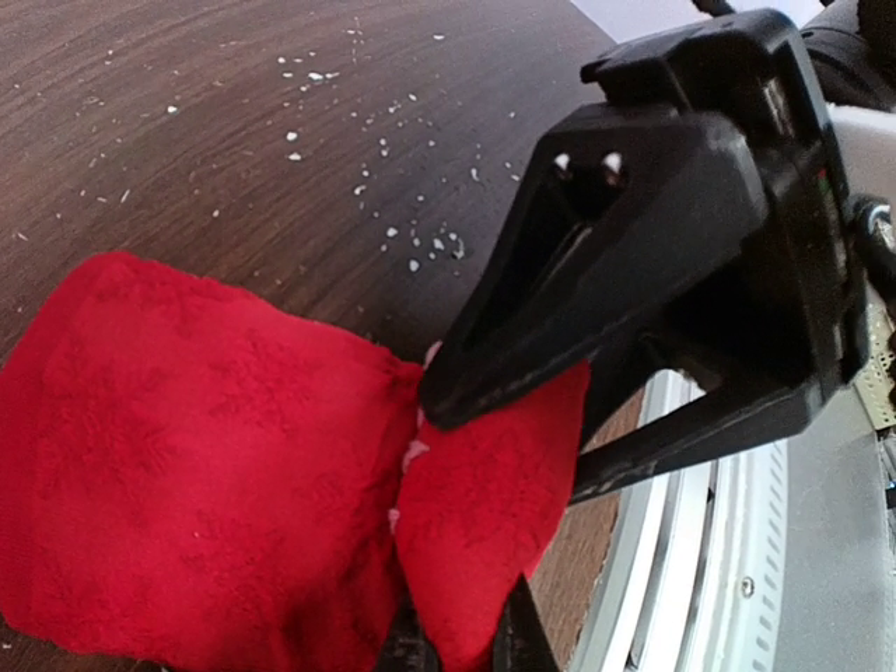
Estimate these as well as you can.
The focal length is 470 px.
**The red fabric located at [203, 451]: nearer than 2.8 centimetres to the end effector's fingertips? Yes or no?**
no

